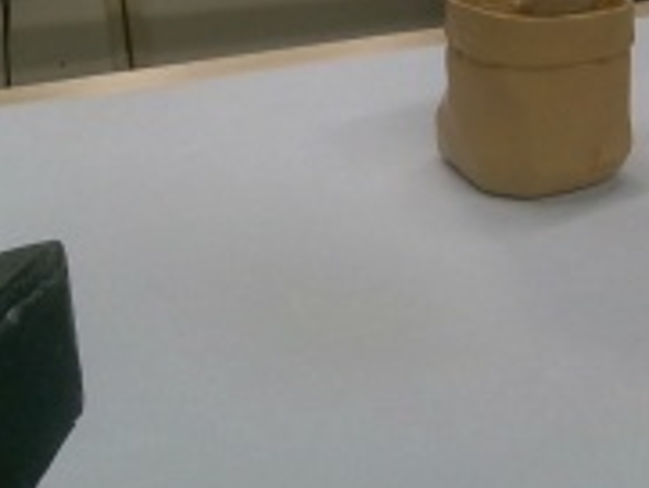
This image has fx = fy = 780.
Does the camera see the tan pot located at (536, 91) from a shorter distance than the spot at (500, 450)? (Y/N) N
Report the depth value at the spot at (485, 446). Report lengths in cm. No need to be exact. 21 centimeters
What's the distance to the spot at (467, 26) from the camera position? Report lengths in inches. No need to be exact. 12 inches
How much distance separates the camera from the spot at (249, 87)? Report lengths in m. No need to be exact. 0.44 meters
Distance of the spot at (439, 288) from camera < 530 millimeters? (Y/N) Y
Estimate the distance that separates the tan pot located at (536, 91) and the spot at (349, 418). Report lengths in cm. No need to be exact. 16 centimeters
